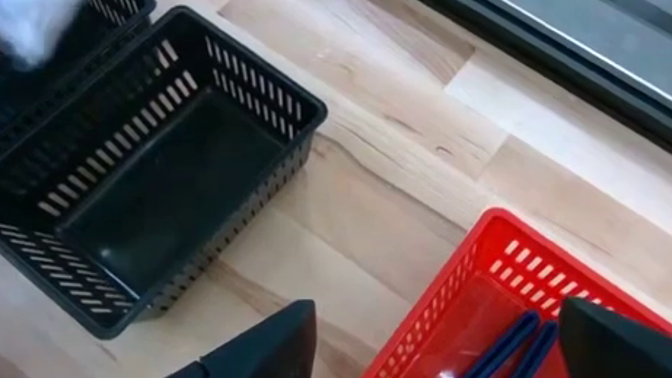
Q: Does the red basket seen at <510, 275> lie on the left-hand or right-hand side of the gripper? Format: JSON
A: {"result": "right"}
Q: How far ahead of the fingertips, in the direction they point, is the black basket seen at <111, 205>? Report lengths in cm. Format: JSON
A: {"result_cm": 17.5}
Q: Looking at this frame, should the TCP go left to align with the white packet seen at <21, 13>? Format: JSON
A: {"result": true}
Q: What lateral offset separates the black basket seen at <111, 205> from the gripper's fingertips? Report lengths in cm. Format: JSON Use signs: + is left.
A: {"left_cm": 18.4}
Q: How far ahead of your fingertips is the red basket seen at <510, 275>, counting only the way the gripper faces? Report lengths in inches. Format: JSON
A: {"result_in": 5.8}
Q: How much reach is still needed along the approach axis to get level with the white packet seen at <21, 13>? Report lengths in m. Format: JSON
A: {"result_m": 0.181}
